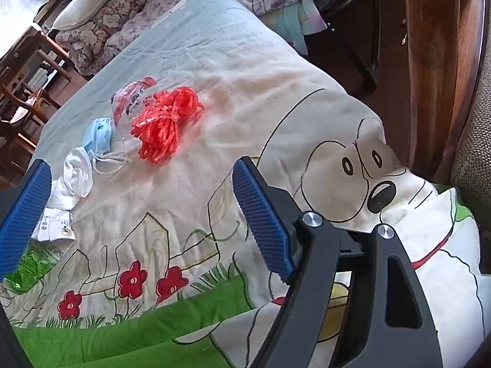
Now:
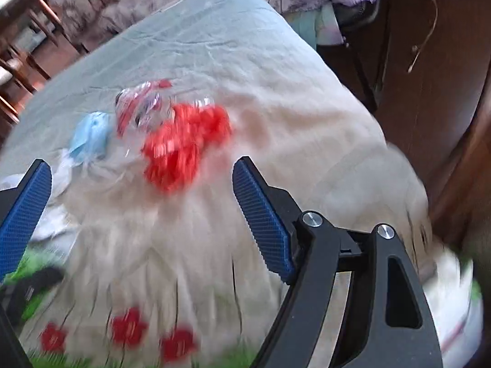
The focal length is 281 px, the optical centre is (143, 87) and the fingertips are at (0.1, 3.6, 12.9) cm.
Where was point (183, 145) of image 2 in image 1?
[162, 122]
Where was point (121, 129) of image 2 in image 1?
[116, 121]
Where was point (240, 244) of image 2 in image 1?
[215, 193]
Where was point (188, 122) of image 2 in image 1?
[165, 104]
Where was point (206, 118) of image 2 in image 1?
[178, 97]
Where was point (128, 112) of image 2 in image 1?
[120, 107]
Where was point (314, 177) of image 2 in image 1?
[267, 127]
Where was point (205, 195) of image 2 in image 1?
[185, 159]
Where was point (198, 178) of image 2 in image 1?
[180, 148]
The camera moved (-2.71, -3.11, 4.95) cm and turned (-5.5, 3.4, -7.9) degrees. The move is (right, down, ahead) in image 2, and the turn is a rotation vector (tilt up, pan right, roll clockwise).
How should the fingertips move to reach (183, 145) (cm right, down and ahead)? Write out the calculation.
Match in image 1: (162, 122)
Lens distortion: small
With the camera's turn undone = (162, 122) rotated by (5.5, -3.4, 7.9) degrees = (142, 96)
Disparity in y = 96 − 145 = -49 px
Pixels from centre = 96 − 87 = 9 px
Depth = (focal length × move down − pixels from centre × move ahead) / disparity = (281 × (-3.11) − 9 × 4.95) / (-49) = (-873.91 − 44.55) / (-49) = -918.46 / (-49) = 18.7 cm
Right of the camera = (x − centre x) × depth / focal length = (183 − 143) × 18.7 / 281 = 2.7 cm
Down from the camera = (y − centre y) × depth / focal length = (145 − 87) × 18.7 / 281 = 3.9 cm
From the fingertips = (right, down, depth) − fingertips = (2.7, 3.9, 18.7) − (0.1, 3.6, 12.9) = (2.6, 0.3, 5.8) cm
Between the fingers? no
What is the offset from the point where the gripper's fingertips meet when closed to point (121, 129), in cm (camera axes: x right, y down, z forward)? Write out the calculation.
Match in image 1: (116, 121)
Lens distortion: small
With the camera's turn undone = (116, 121) rotated by (5.5, -3.4, 7.9) degrees = (97, 89)
Disparity in y = 89 − 129 = -40 px
Pixels from centre = 89 − 87 = 2 px
Depth = (focal length × move down − pixels from centre × move ahead) / disparity = (281 × (-3.11) − 2 × 4.95) / (-40) = (-873.91 − 9.9) / (-40) = -883.81 / (-40) = 22.1 cm
Right of the camera = (x − centre x) × depth / focal length = (121 − 143) × 22.1 / 281 = -1.7 cm
Down from the camera = (y − centre y) × depth / focal length = (129 − 87) × 22.1 / 281 = 3.3 cm
From the fingertips = (right, down, depth) − fingertips = (-1.7, 3.3, 22.1) − (0.1, 3.6, 12.9) = (-1.8, -0.3, 9.2) cm
Between the fingers? no
